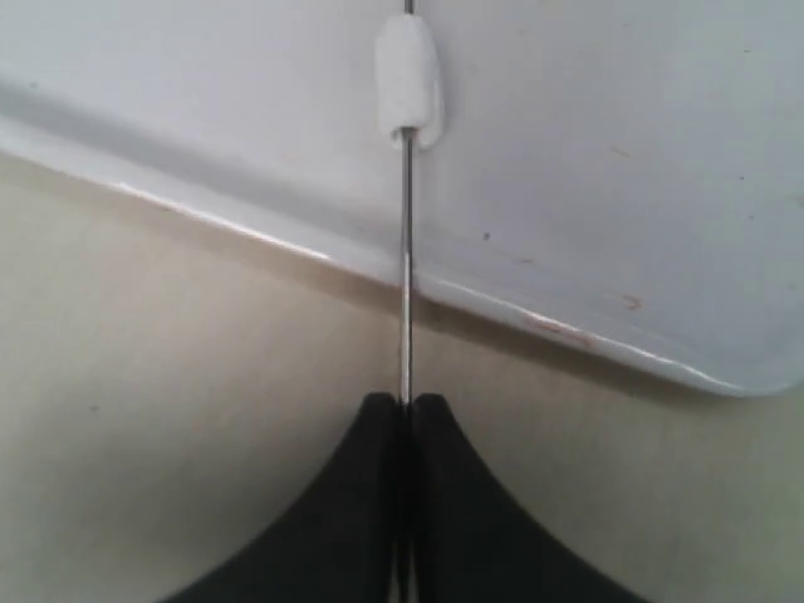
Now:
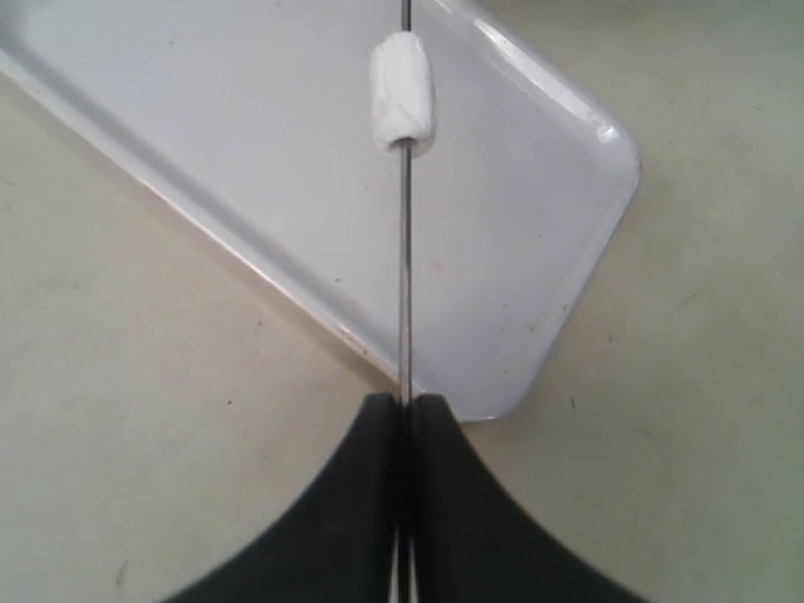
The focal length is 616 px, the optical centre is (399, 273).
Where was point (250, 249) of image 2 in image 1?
[346, 242]
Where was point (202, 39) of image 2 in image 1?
out of view
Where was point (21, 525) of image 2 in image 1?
out of view
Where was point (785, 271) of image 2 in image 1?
out of view
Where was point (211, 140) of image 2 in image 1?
[210, 81]
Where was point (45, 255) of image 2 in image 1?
[29, 373]
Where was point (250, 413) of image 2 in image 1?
hidden
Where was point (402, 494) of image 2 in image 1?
on the gripper
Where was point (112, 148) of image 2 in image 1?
[60, 154]
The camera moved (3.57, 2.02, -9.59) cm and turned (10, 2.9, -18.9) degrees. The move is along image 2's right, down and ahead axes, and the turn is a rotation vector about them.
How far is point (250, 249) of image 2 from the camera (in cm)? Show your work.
Match in image 1: (346, 242)
Lens distortion: small
Corrected for the turn = (346, 242) rotated by (-10, -2.9, 18.9) degrees = (310, 327)
Shift in y = 327 - 249 = 78 px
Pixels from centre = 327 - 273 = 54 px
Depth = (focal length * move down - pixels from centre * move ahead) / shift = (616 * 2.02 - 54 * (-9.59)) / 78 = (1244.32 - (-517.86)) / 78 = 1762.18 / 78 = 22.6 cm
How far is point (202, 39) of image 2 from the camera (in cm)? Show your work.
Match in image 1: out of view, so can't triangulate
Depth: about 26.3 cm
